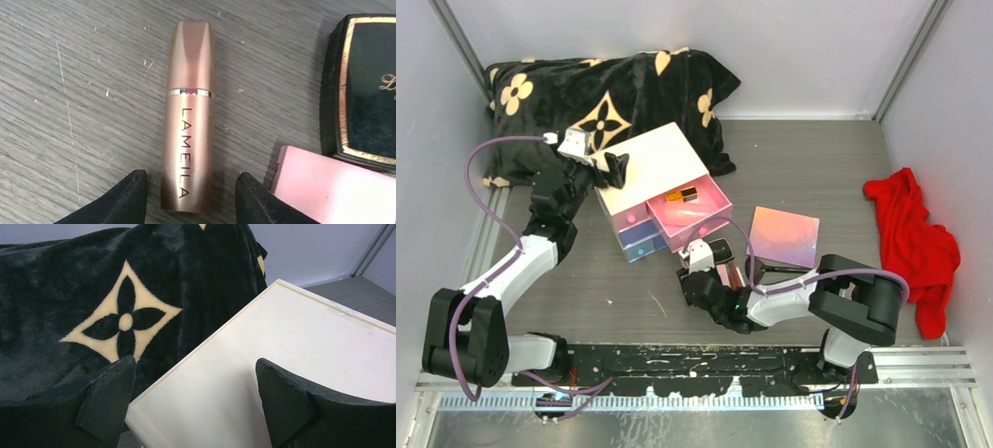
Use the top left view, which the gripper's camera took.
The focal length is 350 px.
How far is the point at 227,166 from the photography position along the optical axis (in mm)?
155

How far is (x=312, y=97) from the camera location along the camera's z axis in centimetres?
16.2

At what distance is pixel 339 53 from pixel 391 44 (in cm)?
2.2

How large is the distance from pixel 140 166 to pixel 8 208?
0.200ft

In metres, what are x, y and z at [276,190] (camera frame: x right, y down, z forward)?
(0.033, 0.033, 0.144)

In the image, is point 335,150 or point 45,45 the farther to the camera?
point 45,45

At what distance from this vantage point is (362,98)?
0.469ft

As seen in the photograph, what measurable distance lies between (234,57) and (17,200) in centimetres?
11.7

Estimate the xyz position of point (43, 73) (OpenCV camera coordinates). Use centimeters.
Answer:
(-7.2, -1.8, 16.2)

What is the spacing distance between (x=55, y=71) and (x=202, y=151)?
0.081 meters

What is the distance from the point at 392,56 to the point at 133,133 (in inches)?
4.55

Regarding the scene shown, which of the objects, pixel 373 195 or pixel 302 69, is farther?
pixel 302 69

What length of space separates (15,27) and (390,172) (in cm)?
18.6

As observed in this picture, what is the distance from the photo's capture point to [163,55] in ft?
0.542

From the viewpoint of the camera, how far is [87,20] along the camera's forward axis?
0.168 metres

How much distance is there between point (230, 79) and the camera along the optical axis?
6.42 inches

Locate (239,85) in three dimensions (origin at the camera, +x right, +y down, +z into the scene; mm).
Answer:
(19, -12, 162)

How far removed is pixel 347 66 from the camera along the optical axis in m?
0.146

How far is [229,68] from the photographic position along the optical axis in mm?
164

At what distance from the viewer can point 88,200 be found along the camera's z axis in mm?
151
